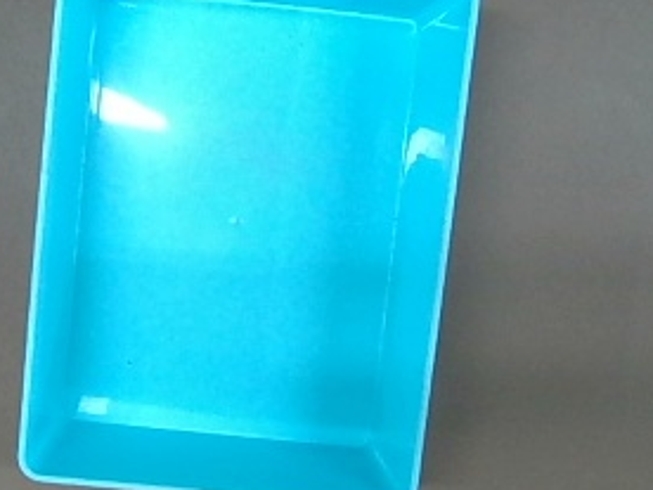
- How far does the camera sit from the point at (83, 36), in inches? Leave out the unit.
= 22.8
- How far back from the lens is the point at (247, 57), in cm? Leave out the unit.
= 62.6
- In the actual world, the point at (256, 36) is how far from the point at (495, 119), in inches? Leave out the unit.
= 6.9
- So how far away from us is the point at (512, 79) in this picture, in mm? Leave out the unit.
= 654
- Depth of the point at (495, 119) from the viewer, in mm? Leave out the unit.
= 655
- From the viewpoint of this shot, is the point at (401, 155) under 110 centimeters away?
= Yes.
